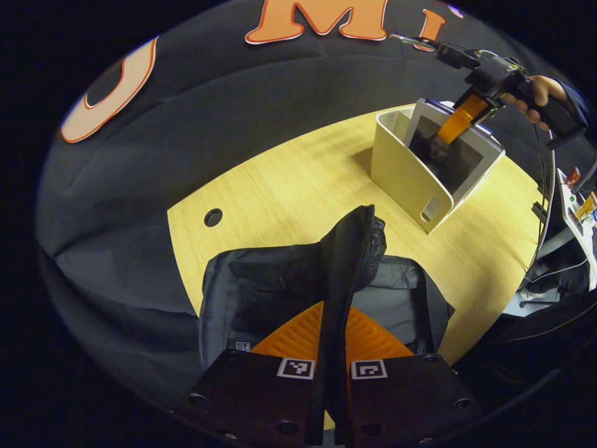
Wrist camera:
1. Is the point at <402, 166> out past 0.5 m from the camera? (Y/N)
N
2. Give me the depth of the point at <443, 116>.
Around 20.6 cm
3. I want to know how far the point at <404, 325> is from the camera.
Around 25.8 cm
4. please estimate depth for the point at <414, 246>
Around 36.6 cm
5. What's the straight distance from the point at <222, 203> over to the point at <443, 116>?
Around 54.3 cm
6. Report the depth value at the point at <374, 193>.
Around 44.8 cm
